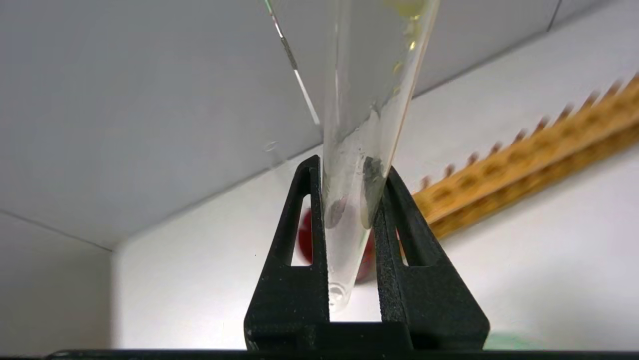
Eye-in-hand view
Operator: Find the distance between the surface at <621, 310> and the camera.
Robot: 31.9 centimetres
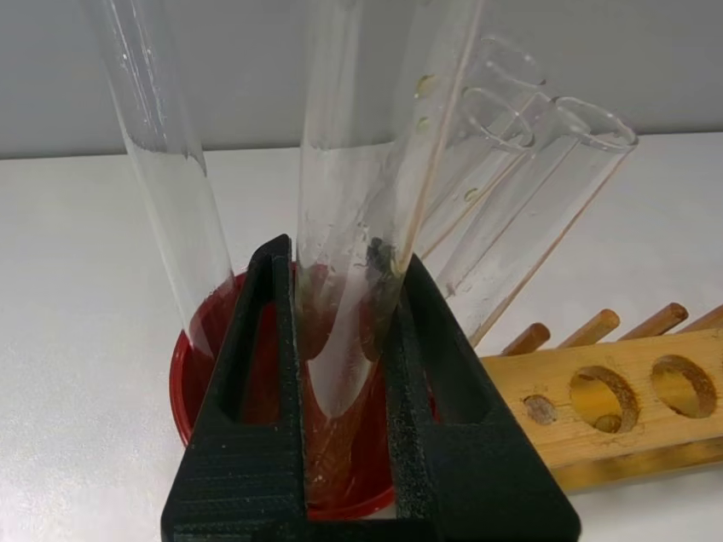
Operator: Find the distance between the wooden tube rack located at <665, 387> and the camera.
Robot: 19.8 centimetres
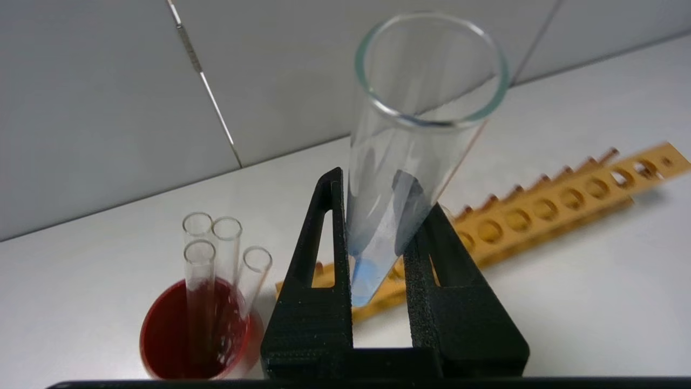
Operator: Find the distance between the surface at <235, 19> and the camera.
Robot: 28.1 centimetres
